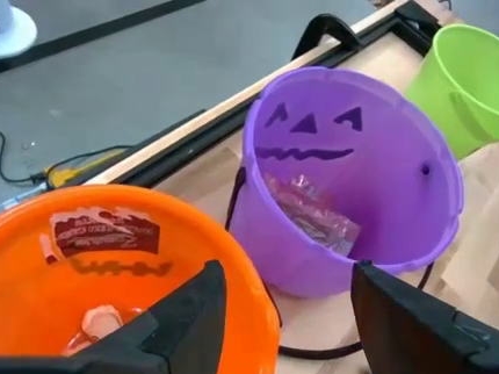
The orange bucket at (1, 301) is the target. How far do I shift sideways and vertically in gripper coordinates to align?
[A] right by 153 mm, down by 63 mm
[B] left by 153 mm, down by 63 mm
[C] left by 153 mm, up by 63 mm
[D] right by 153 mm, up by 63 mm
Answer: B
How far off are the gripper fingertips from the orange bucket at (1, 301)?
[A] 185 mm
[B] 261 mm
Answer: A
